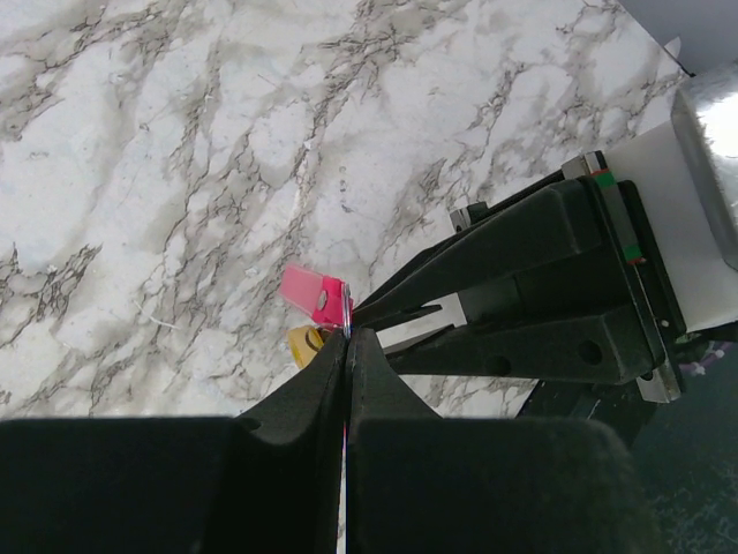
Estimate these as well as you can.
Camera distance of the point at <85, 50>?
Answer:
Around 359 millimetres
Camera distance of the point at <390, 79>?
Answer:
Around 425 millimetres
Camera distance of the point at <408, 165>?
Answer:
Around 423 millimetres
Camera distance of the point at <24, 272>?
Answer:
Around 335 millimetres
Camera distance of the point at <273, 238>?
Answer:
Around 385 millimetres
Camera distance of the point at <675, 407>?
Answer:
Around 475 millimetres
